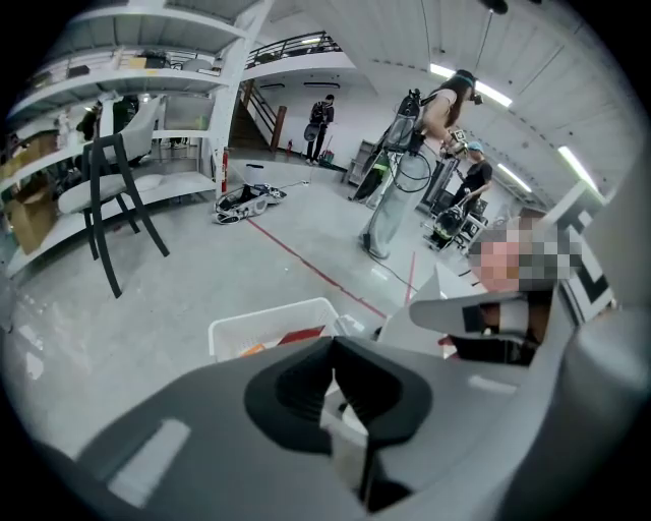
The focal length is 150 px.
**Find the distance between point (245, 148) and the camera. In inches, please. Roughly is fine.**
115 inches, roughly.

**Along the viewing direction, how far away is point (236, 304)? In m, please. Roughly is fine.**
Roughly 0.57 metres from the viewpoint.

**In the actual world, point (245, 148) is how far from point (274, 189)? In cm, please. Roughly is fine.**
Around 281 centimetres, point to point.

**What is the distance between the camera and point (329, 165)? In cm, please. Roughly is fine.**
Close to 382 centimetres.

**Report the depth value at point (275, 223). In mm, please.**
The depth is 1178 millimetres.

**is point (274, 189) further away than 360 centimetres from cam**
nope

